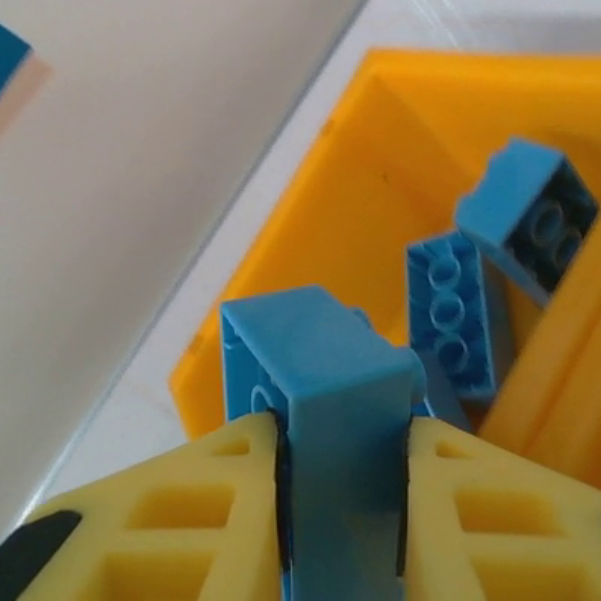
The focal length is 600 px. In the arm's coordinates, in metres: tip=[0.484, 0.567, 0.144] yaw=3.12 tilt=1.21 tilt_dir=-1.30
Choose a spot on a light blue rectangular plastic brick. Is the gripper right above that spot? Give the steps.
Light blue rectangular plastic brick: at (320, 382)
Going straight down, the gripper lands at: (343, 450)
Error right in the image ≈ 0.010 m (as if seen from straight overhead; perspective puts the point's pixel left of the landing spot)
Error up in the image ≈ 0.002 m
Image right, in the arm's axes = (cos(yaw), sin(yaw)) = (cos(3.12), sin(3.12)) = (-1.000, 0.022)
Image up, in the arm's axes = (-sin(yaw), cos(yaw)) = (-0.022, -1.000)
Move = error right × image right + error up × image up = 0.010 × (-1.000, 0.022) + 0.002 × (-0.022, -1.000) = (-0.010, -0.002) m
Goal = tip + move = (0.484, 0.567) + (-0.010, -0.002) = (0.474, 0.565) m
Distance to move = √((-0.010)² + (-0.002)²) = 0.010 m
Lined up (within 0.02 m)? 0.010 < 0.02, so yes
